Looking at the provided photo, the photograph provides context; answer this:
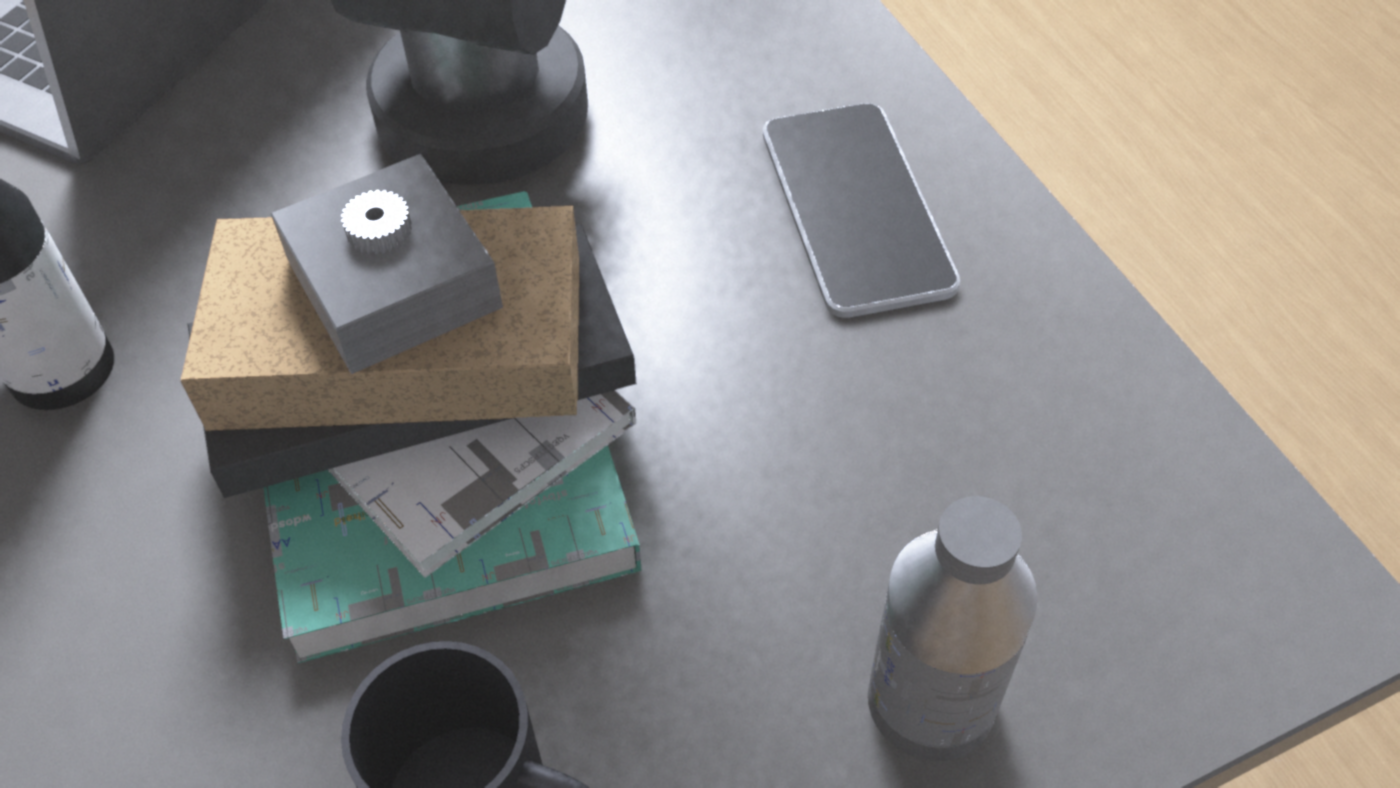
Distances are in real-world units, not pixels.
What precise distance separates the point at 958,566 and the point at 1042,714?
0.503 feet

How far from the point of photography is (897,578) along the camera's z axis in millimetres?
541

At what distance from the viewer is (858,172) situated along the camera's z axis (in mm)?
812

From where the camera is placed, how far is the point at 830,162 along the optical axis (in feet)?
2.682

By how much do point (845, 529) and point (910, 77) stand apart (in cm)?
33.5

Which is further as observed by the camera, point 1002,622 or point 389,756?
point 389,756

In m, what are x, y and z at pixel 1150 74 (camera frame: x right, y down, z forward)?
(0.716, -0.508, 2.211)

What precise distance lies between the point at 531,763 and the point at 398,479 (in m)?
0.173

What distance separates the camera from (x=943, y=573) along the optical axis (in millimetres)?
517

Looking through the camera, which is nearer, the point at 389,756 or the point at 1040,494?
the point at 389,756

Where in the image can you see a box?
(444, 377)

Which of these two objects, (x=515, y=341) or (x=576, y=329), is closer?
(x=515, y=341)

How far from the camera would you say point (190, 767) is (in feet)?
2.000

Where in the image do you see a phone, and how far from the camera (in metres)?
(859, 211), 0.794 metres

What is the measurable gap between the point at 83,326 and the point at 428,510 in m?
0.219

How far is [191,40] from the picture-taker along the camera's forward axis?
2.845 ft

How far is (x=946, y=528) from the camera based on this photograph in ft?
1.665

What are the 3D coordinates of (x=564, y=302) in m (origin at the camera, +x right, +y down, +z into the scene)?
(-0.062, -0.042, 0.633)

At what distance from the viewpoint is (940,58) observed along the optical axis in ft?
7.349
